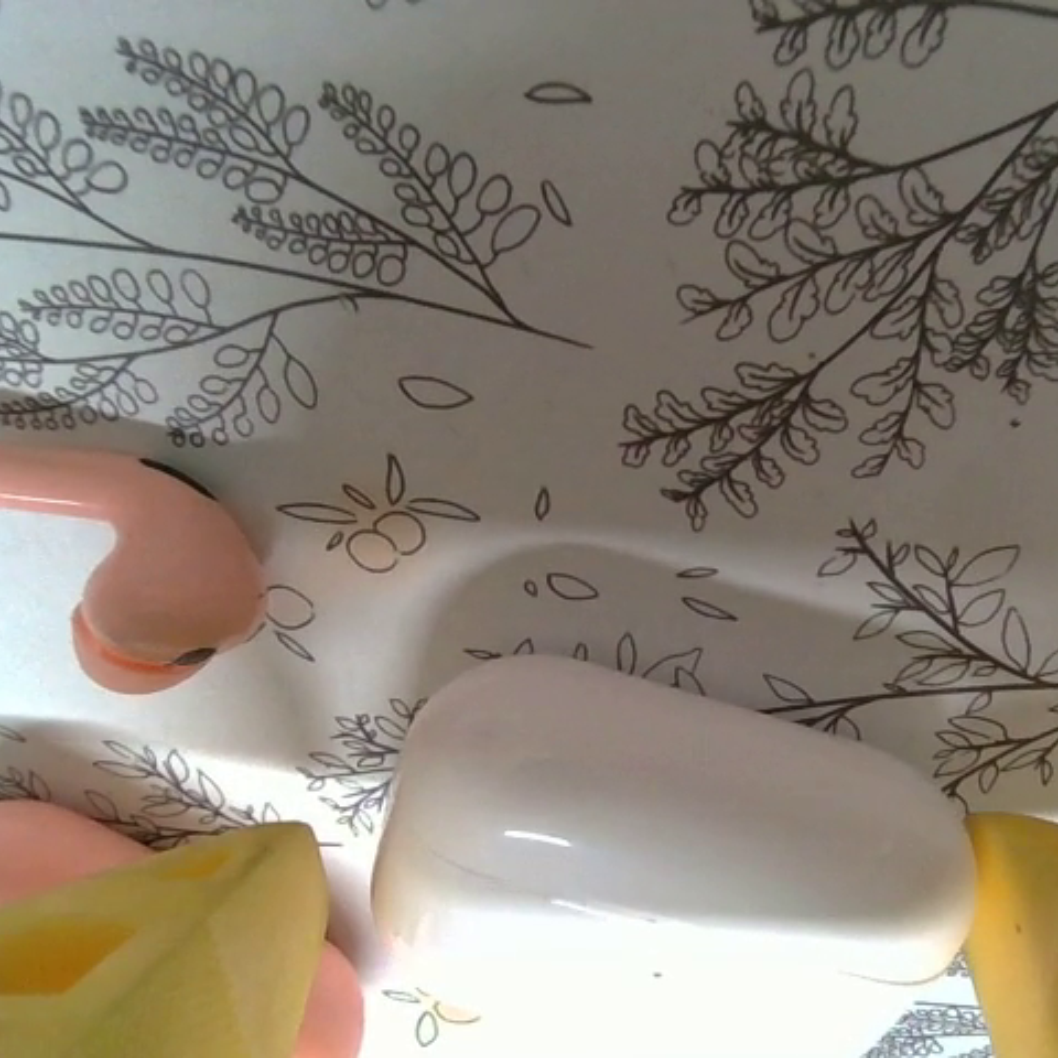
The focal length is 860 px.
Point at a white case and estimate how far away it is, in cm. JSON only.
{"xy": [666, 761], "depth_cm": 7.7}
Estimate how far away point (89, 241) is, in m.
0.074
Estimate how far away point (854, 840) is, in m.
0.077
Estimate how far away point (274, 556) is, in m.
0.088
